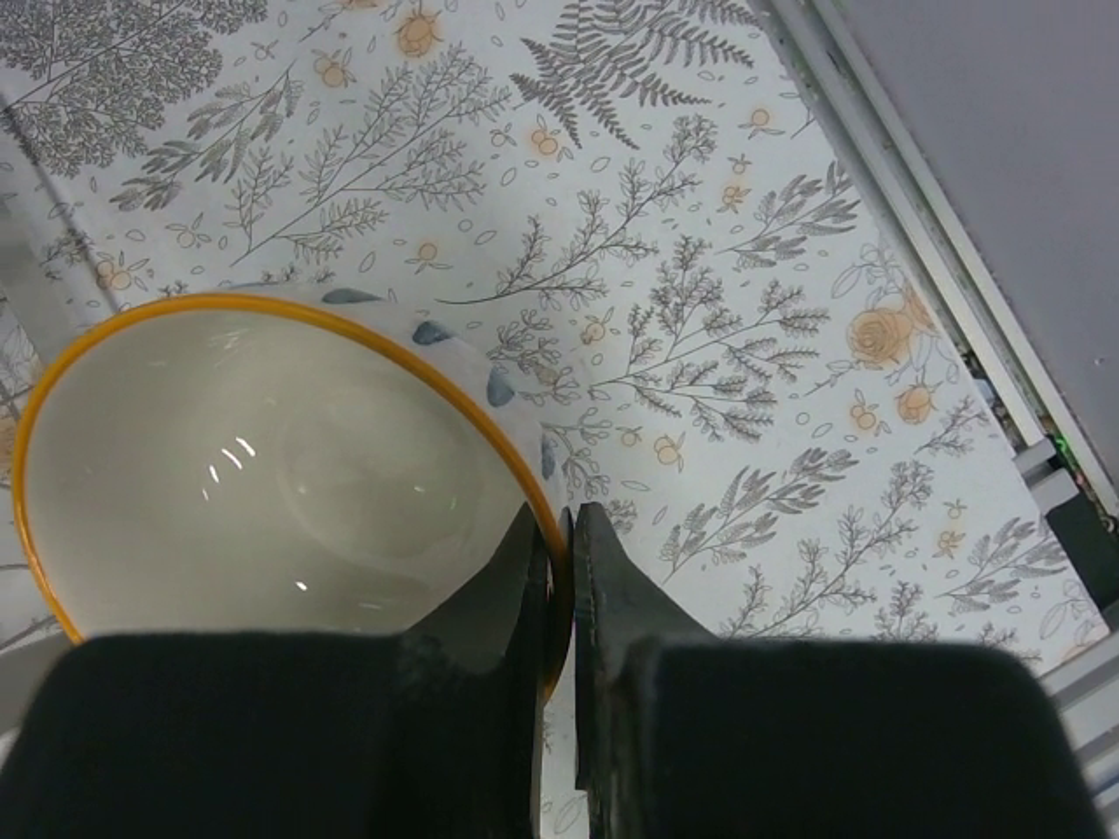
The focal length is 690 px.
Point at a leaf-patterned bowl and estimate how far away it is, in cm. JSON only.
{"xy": [250, 455], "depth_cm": 16.0}
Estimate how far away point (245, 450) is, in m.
0.16
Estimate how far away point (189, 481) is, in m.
0.15
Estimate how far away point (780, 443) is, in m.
0.34
